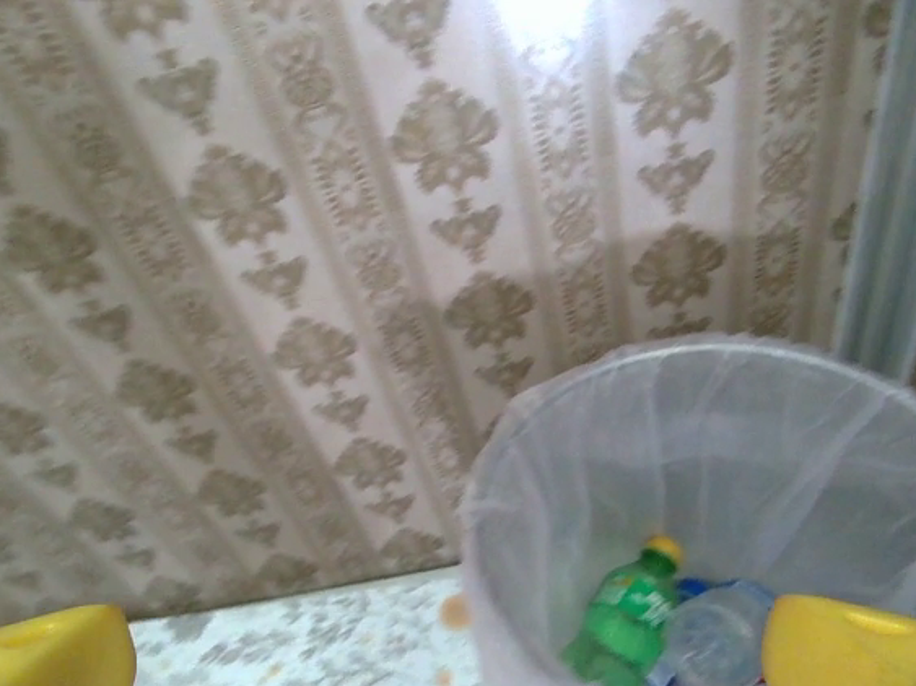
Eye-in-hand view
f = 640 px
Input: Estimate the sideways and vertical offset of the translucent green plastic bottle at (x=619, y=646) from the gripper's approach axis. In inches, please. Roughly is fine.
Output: 5 in to the right / 12 in down.
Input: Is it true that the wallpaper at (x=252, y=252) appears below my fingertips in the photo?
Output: No.
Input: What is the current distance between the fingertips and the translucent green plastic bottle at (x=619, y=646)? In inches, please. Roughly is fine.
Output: Approximately 17 in.
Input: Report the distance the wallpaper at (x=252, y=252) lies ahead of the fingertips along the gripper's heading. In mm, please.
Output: Approximately 373 mm.
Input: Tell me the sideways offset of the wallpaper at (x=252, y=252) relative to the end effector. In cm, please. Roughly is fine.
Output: 13 cm to the left.
